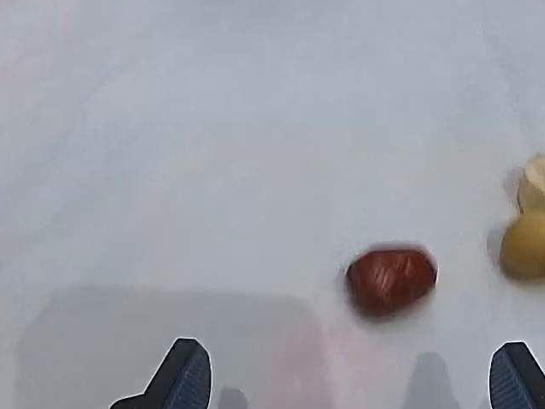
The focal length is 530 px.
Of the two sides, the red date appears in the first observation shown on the right.
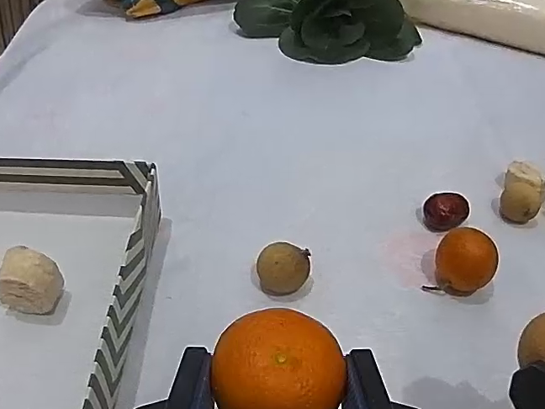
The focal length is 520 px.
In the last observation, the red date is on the right.
